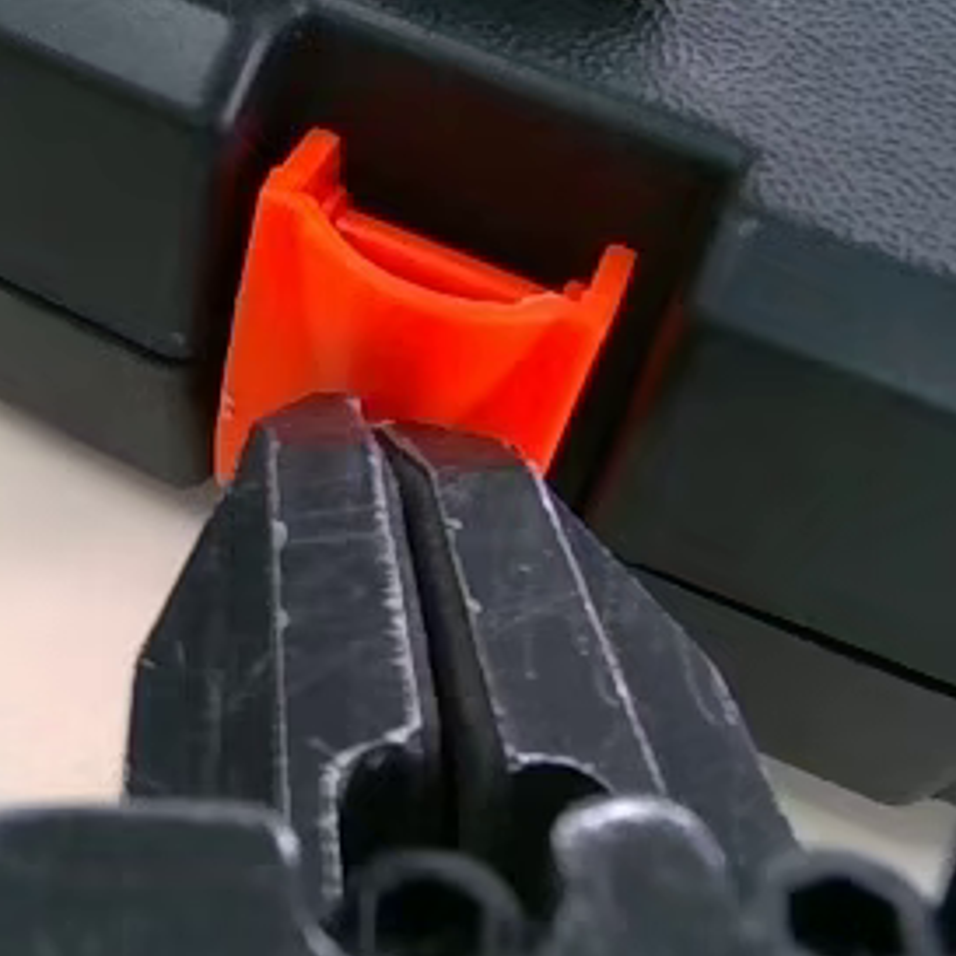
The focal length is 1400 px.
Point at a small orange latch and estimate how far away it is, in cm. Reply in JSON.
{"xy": [355, 309], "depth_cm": 10.0}
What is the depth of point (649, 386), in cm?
10.5
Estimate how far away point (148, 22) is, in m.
0.11
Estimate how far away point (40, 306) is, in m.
0.13
